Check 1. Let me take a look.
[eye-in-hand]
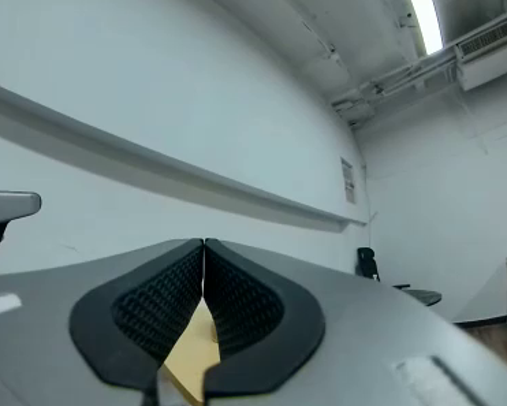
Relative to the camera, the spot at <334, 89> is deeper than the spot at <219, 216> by 4.0 ft.
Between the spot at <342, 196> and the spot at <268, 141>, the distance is 4.4 ft.
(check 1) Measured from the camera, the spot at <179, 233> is 3.6 ft away.
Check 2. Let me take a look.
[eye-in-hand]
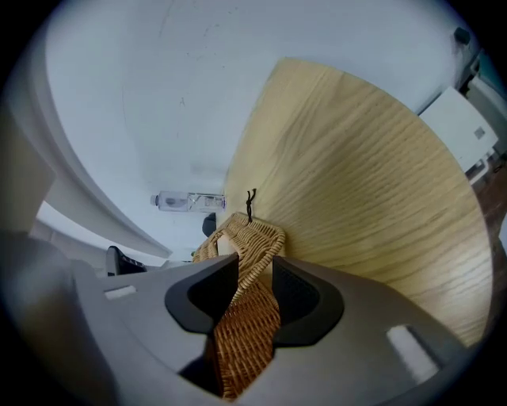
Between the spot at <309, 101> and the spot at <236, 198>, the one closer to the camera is the spot at <309, 101>.
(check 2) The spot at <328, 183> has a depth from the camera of 0.3 ft.
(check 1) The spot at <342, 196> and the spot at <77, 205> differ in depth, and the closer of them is the spot at <77, 205>.
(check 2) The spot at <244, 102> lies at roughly 0.7 ft from the camera.
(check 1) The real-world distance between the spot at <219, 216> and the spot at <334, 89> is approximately 7.9 ft.
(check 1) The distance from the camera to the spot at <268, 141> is 4.9 ft.
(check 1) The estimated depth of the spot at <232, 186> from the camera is 4.3 ft.
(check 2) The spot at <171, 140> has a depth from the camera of 0.8 ft.
